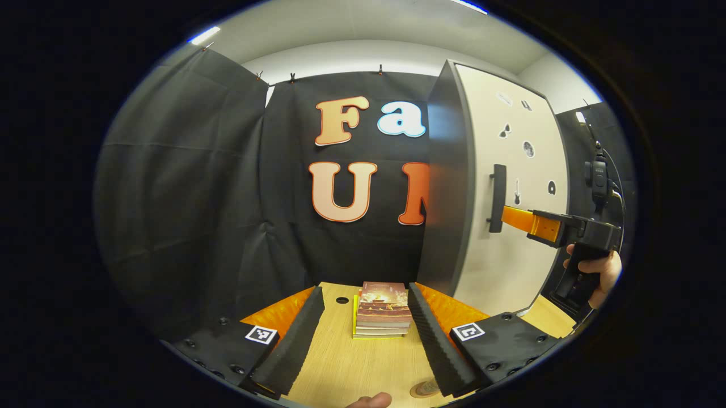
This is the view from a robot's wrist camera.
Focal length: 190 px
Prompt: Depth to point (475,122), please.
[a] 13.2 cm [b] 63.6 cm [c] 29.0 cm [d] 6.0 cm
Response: [c] 29.0 cm

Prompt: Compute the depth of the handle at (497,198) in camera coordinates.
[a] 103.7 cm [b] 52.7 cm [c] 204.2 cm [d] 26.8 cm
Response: [d] 26.8 cm

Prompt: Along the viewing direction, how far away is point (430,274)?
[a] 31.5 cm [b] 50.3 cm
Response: [b] 50.3 cm

